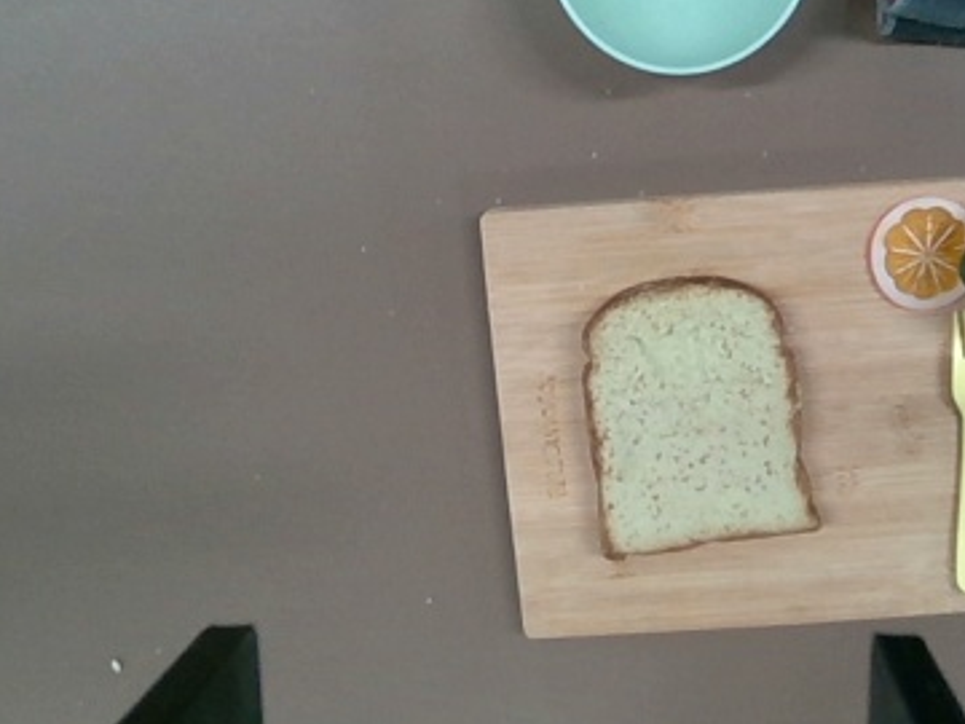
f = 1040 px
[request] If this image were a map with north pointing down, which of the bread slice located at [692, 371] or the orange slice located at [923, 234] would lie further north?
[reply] the bread slice
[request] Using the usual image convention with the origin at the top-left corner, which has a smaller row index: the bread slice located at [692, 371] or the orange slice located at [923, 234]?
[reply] the orange slice
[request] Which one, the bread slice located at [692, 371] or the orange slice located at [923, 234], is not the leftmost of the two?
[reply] the orange slice
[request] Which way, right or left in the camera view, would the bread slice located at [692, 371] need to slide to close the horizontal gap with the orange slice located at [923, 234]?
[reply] right
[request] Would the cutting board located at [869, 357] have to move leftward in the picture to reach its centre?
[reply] yes
